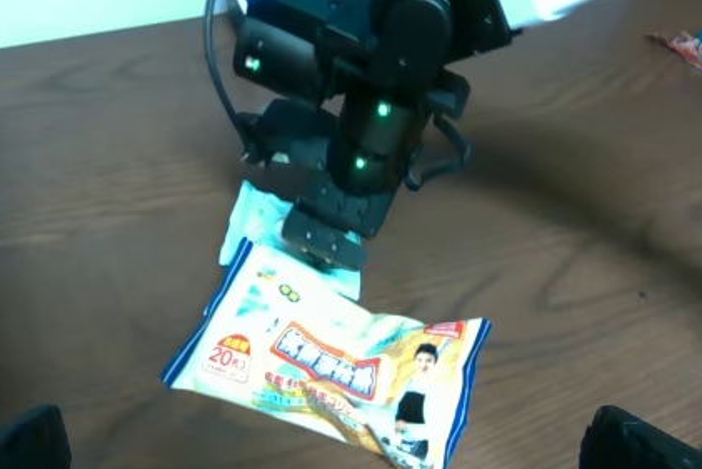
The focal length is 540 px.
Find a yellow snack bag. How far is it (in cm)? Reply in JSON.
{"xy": [356, 374], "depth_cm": 41.0}
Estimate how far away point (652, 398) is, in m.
0.435
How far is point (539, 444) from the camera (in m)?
0.406
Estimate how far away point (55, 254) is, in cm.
48.4
